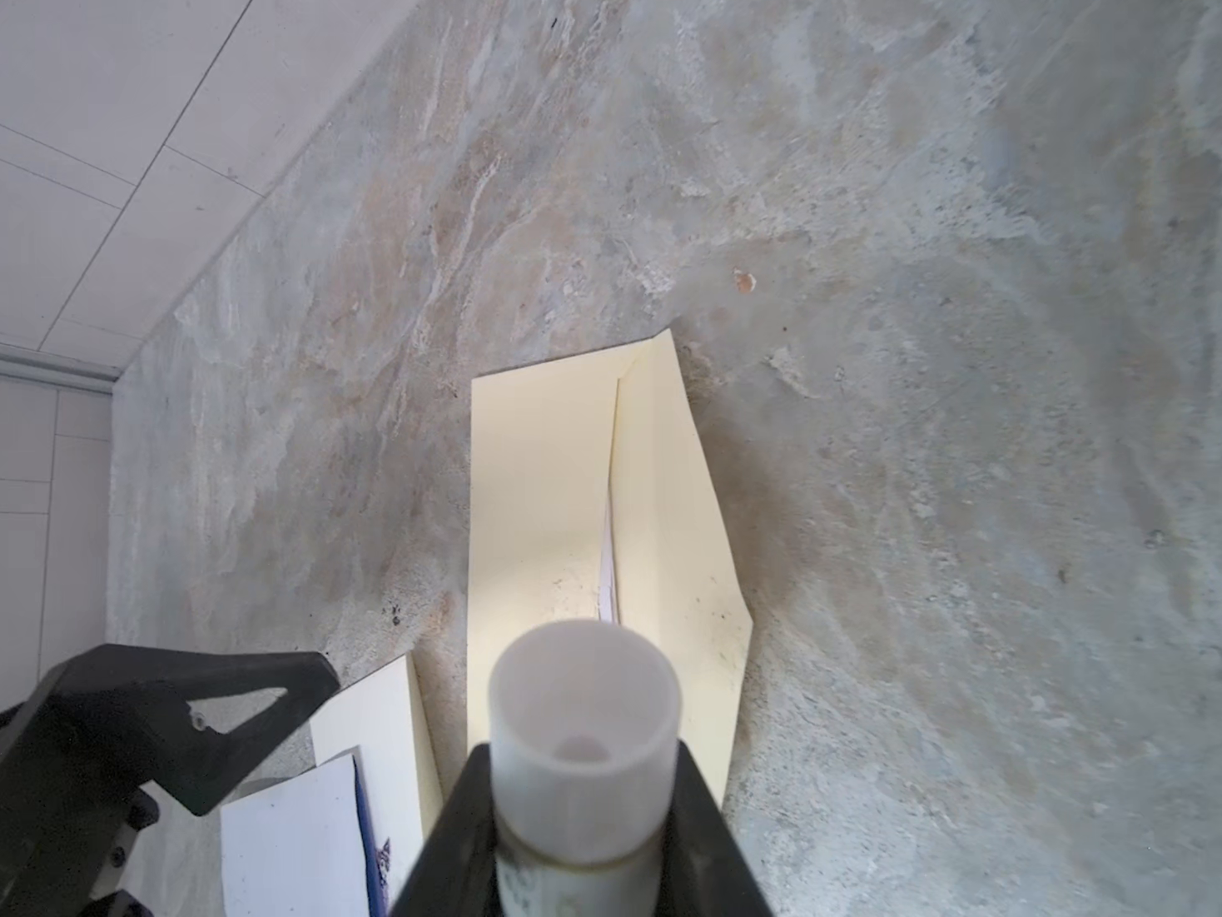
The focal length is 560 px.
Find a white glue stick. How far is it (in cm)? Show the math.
Pixel: (591, 877)
Edges: (491, 768), (674, 768)
Apparent size = 674 - 491 = 183 px
Physical size ≈ 2.2 cm
Depth = focal length × physical size / apparent size = 560 × 2.2 / 183 = 6.7 cm
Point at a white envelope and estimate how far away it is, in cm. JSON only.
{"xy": [586, 440], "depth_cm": 26.7}
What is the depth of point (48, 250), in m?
0.568
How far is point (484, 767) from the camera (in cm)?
8.3
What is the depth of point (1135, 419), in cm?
16.0
